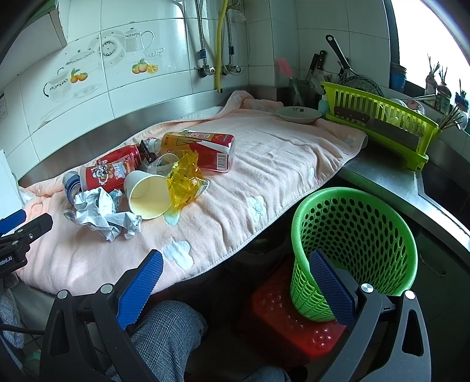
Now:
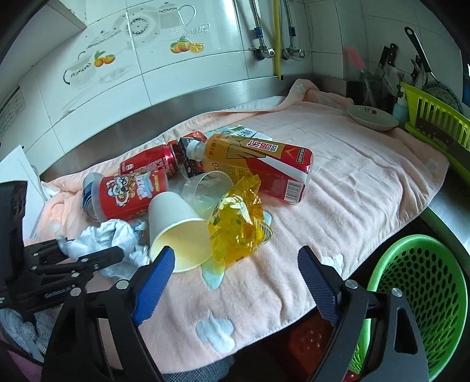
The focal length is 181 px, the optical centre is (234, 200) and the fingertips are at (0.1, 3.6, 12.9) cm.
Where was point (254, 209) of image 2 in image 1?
[196, 173]
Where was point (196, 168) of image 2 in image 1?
[155, 158]
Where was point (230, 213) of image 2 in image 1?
[179, 175]
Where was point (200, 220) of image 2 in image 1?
[161, 176]
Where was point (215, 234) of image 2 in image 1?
[171, 184]
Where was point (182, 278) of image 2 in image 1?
[151, 223]
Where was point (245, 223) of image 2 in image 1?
[190, 180]
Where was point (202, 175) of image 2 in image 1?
[159, 157]
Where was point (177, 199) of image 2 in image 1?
[143, 172]
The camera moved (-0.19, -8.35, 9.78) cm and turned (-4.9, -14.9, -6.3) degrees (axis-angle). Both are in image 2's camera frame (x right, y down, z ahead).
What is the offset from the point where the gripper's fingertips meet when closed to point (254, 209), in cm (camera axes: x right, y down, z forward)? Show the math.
Match in image 1: (196, 173)
Lens distortion: small
Without the rotation = (196, 173) rotated by (4.9, 14.9, 6.3) degrees = (247, 156)
Shift in y = 156 - 209 = -53 px
Pixels from centre = 156 - 200 = -44 px
Depth = (focal length · move down - pixels from centre · move ahead) / shift = (181 · (-8.35) - (-44) · 9.78) / (-53) = (-1511.35 - (-430.32)) / (-53) = -1081.03 / (-53) = 20.4 cm
Right of the camera = (x - centre x) · depth / focal length = (254 - 234) · 20.4 / 181 = 2.3 cm
Down from the camera = (y - centre y) · depth / focal length = (209 - 200) · 20.4 / 181 = 1.0 cm
Offset = (right, down, depth) - fingertips = (2.3, 1.0, 20.4) - (0.1, 3.6, 12.9) = (2.2, -2.6, 7.5) cm
Would the fingertips close on that exact spot? no
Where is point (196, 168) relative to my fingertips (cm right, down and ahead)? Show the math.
Match in image 1: (155, 158)
Lens distortion: too large to triangulate
Estimated depth ≈ 26.9 cm
Right of the camera = (x - centre x) · depth / focal length = (196 - 234) · 26.9 / 181 = -5.6 cm
Down from the camera = (y - centre y) · depth / focal length = (168 - 200) · 26.9 / 181 = -4.8 cm
Offset = (right, down, depth) - fingertips = (-5.6, -4.8, 26.9) - (0.1, 3.6, 12.9) = (-5.7, -8.4, 14.0) cm
Would the fingertips close on that exact spot? no
